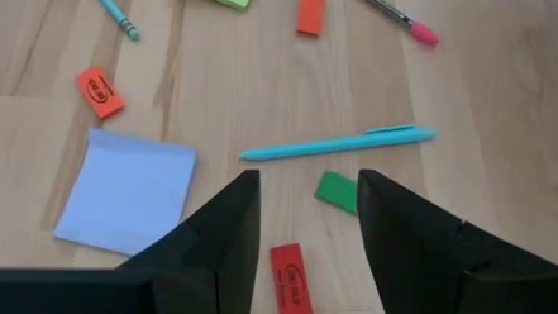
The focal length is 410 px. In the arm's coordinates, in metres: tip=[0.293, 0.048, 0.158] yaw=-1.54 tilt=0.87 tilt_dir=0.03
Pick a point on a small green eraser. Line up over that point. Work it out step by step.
Small green eraser: at (335, 190)
Going straight down, the gripper lands at: (284, 274)
Offset right in the picture ≈ 0.037 m
Offset up in the picture ≈ 0.055 m
Picture right, in the arm's axes = (cos(yaw), sin(yaw)) = (cos(-1.54), sin(-1.54)) = (0.031, -1.000)
Picture up, in the arm's axes = (-sin(yaw), cos(yaw)) = (1.000, 0.031)
Move = offset right · picture right + offset up · picture up = 0.037 · (0.031, -1.000) + 0.055 · (1.000, 0.031) = (0.056, -0.035) m
Target = tip + move = (0.293, 0.048) + (0.056, -0.035) = (0.349, 0.013) m
Distance to move = √(0.056² + (-0.035)²) = 0.066 m
Lined up to begin with (within 0.02 m)? 0.066 ≥ 0.02, so no
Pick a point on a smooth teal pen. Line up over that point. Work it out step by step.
Smooth teal pen: at (403, 133)
Going straight down, the gripper lands at: (284, 274)
Offset right in the picture ≈ 0.089 m
Offset up in the picture ≈ 0.097 m
Picture right, in the arm's axes = (cos(yaw), sin(yaw)) = (cos(-1.54), sin(-1.54)) = (0.031, -1.000)
Picture up, in the arm's axes = (-sin(yaw), cos(yaw)) = (1.000, 0.031)
Move = offset right · picture right + offset up · picture up = 0.089 · (0.031, -1.000) + 0.097 · (1.000, 0.031) = (0.100, -0.086) m
Target = tip + move = (0.293, 0.048) + (0.100, -0.086) = (0.393, -0.038) m
Distance to move = √(0.100² + (-0.086)²) = 0.132 m
Lined up to begin with (within 0.02 m)? 0.132 ≥ 0.02, so no
